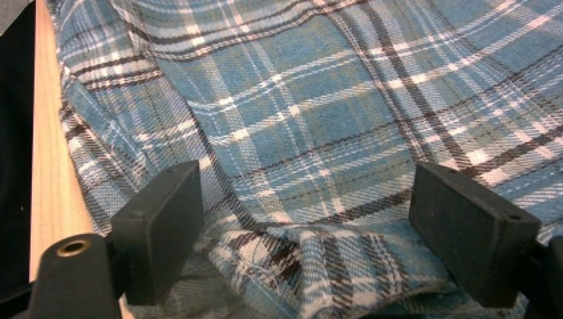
- Is pixel (252, 239) more than 4.6 centimeters from where the picture was taken? Reply YES or NO.
= YES
- Camera distance of pixel (493, 251)? Give it in centimetres. Number only.
= 6.1
- Is pixel (329, 124) less than 20 centimeters out from the lens? Reply YES or NO.
= YES
- From pixel (271, 96), how far is pixel (554, 103)? Give it in centimetres. Number only.
= 10.7
- For the log: distance between pixel (367, 132) and pixel (329, 124)? Give it in centimetres. Number only.
= 1.5
- Between pixel (158, 283) and pixel (367, 132), which is nearer the lens?
= pixel (158, 283)
- Camera distance of pixel (271, 96)? Give it in centimetres. Number only.
= 11.6
- Is pixel (554, 103) more than 5.8 centimeters from where the picture was taken? Reply YES or NO.
= YES
